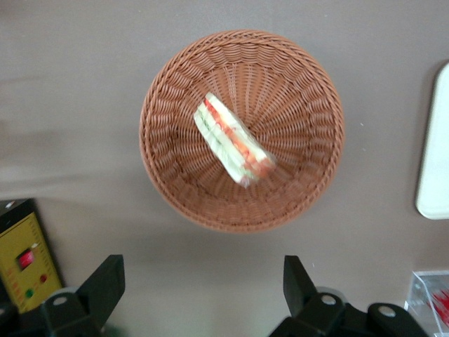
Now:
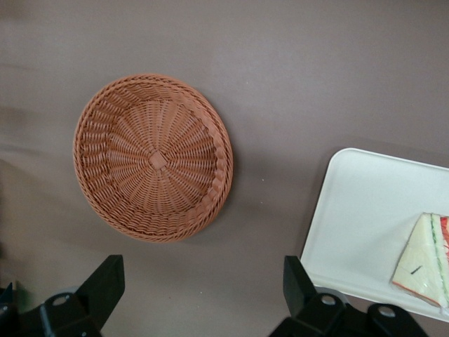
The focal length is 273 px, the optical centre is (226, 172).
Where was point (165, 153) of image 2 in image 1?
[250, 126]
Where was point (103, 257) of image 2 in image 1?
[196, 266]
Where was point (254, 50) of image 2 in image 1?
out of view
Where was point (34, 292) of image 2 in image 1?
[125, 327]
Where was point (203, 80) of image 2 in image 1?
[272, 27]
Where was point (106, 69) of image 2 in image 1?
[146, 48]
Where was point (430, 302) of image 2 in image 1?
out of view
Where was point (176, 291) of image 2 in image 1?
hidden
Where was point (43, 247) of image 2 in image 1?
hidden
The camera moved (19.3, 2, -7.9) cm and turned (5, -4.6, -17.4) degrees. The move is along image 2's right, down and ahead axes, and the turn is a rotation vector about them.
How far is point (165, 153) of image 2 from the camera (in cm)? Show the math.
In image 1: (250, 126)
Lens distortion: small
With the camera's turn undone = (250, 126) rotated by (-5, 4.6, 17.4) degrees = (281, 162)
Disparity in x = 281 − 165 = 116 px
Pixels from centre = 281 − 226 = 55 px
Depth = (focal length × move right − pixels from centre × move ahead) / disparity = (273 × 19.3 − 55 × (-7.9)) / 116 = (5268.9 − (-434.5)) / 116 = 5703.4 / 116 = 49.2 cm
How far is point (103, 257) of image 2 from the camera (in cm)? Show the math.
In image 1: (196, 266)
Lens distortion: small
With the camera's turn undone = (196, 266) rotated by (-5, 4.6, 17.4) degrees = (186, 282)
Disparity in x = 186 − 103 = 83 px
Pixels from centre = 186 − 226 = -40 px
Depth = (focal length × move right − pixels from centre × move ahead) / disparity = (273 × 19.3 − (-40) × (-7.9)) / 83 = (5268.9 − 316) / 83 = 4952.9 / 83 = 59.7 cm
